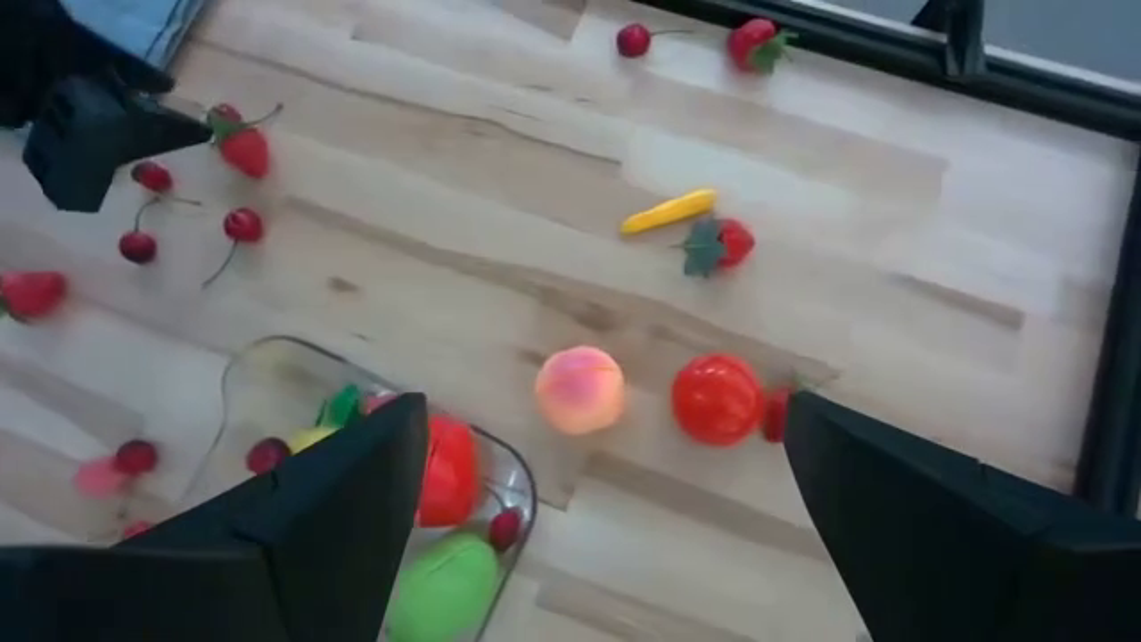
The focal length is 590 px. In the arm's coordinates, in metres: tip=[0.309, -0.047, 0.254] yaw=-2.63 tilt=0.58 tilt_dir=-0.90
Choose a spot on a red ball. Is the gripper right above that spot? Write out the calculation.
Red ball: at (715, 400)
Spot straight below the gripper: (628, 435)
Error right in the image ≈ 0.050 m
Error up in the image ≈ 0.019 m
Image right, in the arm's axes = (cos(yaw), sin(yaw)) = (cos(-2.63), sin(-2.63)) = (-0.872, -0.490)
Image up, in the arm's axes = (-sin(yaw), cos(yaw)) = (0.490, -0.872)
Move = error right × image right + error up × image up = 0.050 × (-0.872, -0.490) + 0.019 × (0.490, -0.872) = (-0.034, -0.041) m
Goal = tip + move = (0.309, -0.047) + (-0.034, -0.041) = (0.275, -0.088) m
Length of the move = √((-0.034)² + (-0.041)²) = 0.053 m
Lined up (within 0.02 m)? 0.053 ≥ 0.02, so no
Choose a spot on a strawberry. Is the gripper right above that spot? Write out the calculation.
Strawberry: at (728, 238)
Spot straight below the gripper: (628, 435)
Error right in the image ≈ 0.063 m
Error up in the image ≈ 0.119 m
Image right, in the arm's axes = (cos(yaw), sin(yaw)) = (cos(-2.63), sin(-2.63)) = (-0.872, -0.490)
Image up, in the arm's axes = (-sin(yaw), cos(yaw)) = (0.490, -0.872)
Move = error right × image right + error up × image up = 0.063 × (-0.872, -0.490) + 0.119 × (0.490, -0.872) = (0.003, -0.135) m
Goal = tip + move = (0.309, -0.047) + (0.003, -0.135) = (0.312, -0.182) m
Length of the move = √(0.003² + (-0.135)²) = 0.135 m
Lined up (within 0.02 m)? 0.135 ≥ 0.02, so no
